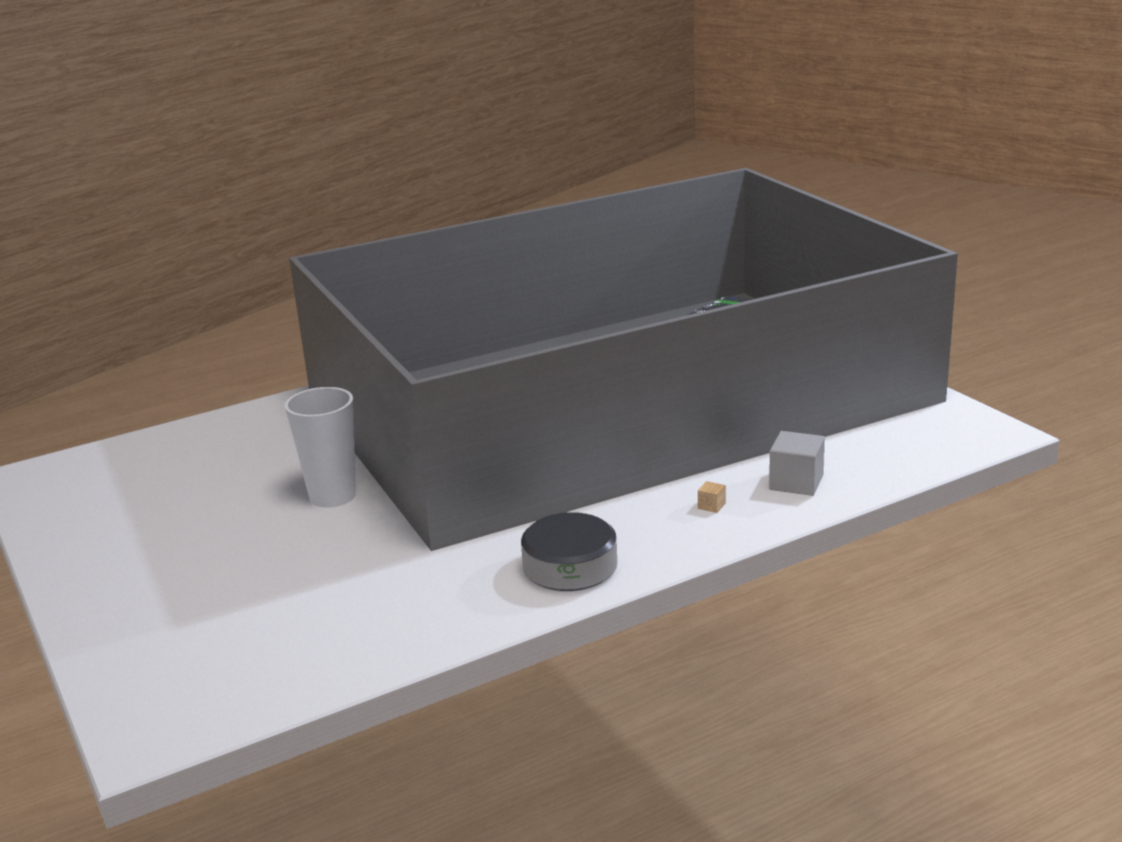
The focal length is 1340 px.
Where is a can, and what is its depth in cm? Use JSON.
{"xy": [569, 551], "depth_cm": 116.4}
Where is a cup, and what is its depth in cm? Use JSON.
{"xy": [324, 443], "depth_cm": 129.1}
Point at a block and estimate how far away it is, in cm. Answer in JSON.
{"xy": [712, 497], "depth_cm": 127.2}
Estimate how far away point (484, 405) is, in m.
1.209
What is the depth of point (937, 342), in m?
1.425
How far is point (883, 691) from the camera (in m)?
2.324
